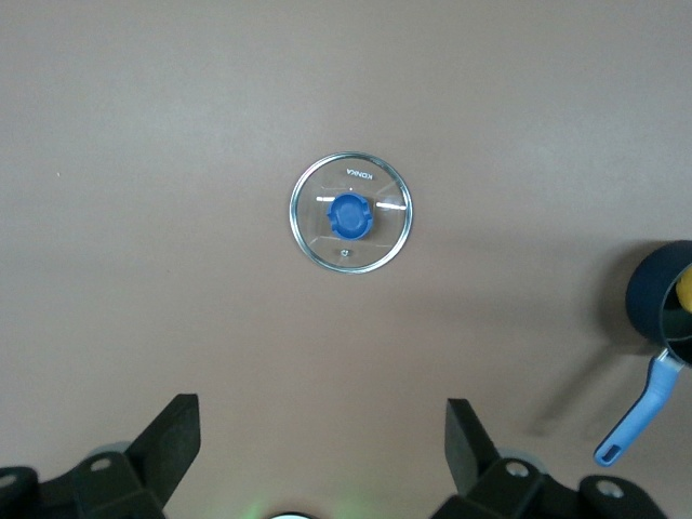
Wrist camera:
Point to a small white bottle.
not in the image

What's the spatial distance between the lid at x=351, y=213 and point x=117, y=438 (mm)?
around 543mm

